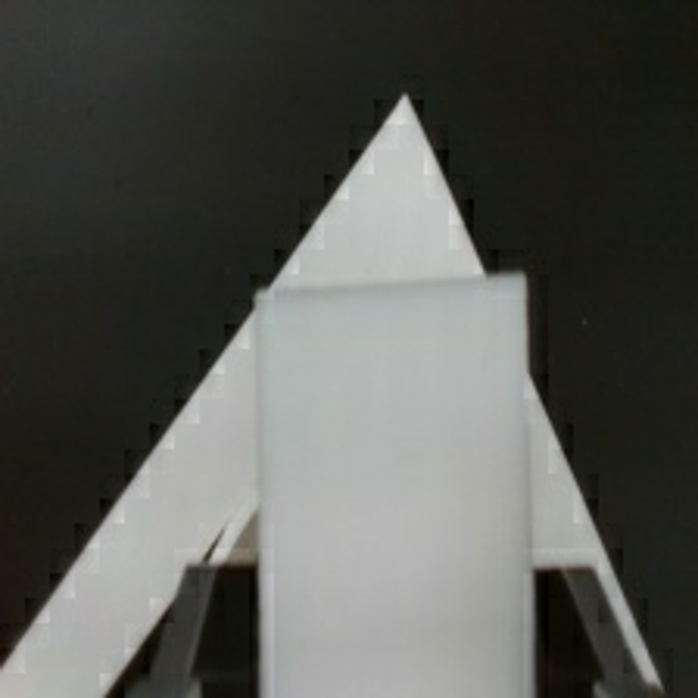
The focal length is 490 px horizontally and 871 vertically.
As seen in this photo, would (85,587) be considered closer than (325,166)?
Yes

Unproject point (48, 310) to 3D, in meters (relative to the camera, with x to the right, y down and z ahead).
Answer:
(-0.096, -0.006, 0.155)

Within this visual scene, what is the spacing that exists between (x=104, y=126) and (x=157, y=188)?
19mm

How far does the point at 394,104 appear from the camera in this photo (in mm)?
154

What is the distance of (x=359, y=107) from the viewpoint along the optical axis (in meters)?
0.154

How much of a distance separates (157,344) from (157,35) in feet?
0.176

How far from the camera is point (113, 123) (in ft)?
0.501

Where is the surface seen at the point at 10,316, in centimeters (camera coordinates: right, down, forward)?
(-10.8, -0.5, 15.5)

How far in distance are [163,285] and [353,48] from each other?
2.87 inches

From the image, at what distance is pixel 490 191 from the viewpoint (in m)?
0.157

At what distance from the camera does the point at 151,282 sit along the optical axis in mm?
156

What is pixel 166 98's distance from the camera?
0.501 ft

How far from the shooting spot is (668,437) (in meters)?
0.163

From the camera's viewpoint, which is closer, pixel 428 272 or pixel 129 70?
pixel 428 272

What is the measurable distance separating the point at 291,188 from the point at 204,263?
0.101ft

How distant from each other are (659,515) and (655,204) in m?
0.058

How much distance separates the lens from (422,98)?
0.155 m

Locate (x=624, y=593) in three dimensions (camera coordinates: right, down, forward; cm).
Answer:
(9.1, 4.7, 16.6)

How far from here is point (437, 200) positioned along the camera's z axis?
0.129m

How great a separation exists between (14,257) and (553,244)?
0.559ft

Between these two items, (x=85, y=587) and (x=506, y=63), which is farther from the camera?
(x=506, y=63)
